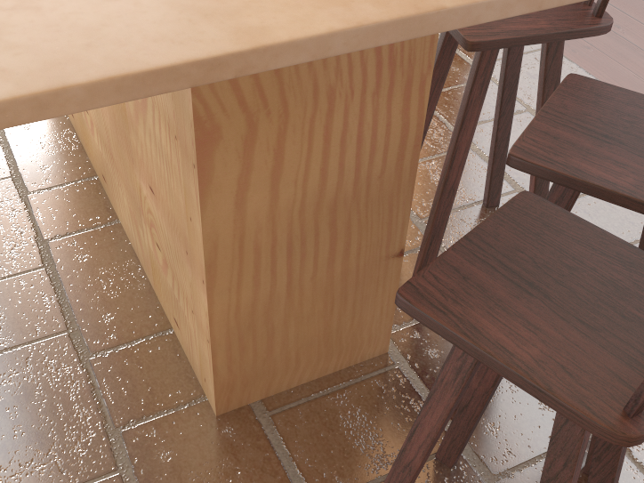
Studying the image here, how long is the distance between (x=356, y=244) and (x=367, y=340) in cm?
39

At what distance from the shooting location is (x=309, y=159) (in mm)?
1679

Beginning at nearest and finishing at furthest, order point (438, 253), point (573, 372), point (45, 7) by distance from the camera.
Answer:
point (45, 7) < point (573, 372) < point (438, 253)

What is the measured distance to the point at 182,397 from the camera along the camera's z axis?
214 cm

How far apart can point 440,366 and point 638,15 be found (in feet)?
8.58

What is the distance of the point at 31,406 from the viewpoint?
209 cm

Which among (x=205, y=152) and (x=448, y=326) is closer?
(x=448, y=326)

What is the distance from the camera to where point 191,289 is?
192cm

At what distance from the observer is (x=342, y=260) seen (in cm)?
194

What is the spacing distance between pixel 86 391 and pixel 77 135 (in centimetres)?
126

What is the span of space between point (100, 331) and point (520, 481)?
1.24 meters

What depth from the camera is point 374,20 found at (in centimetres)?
110

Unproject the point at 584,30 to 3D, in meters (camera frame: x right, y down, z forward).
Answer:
(0.66, -0.53, 2.01)

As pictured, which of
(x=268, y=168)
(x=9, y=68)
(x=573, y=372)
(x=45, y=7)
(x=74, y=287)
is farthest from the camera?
(x=74, y=287)

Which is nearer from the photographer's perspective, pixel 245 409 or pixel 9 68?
pixel 9 68

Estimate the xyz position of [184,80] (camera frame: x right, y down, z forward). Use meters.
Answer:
(-0.18, -0.21, 1.01)

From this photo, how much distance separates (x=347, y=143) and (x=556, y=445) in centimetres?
76

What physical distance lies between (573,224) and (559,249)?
0.26 ft

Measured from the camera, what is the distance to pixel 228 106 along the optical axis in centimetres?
150

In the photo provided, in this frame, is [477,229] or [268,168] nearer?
[477,229]

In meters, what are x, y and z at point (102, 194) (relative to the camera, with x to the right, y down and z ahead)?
(-0.78, -0.17, 2.78)

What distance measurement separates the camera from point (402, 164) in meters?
1.83

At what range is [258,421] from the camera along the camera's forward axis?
6.87 feet
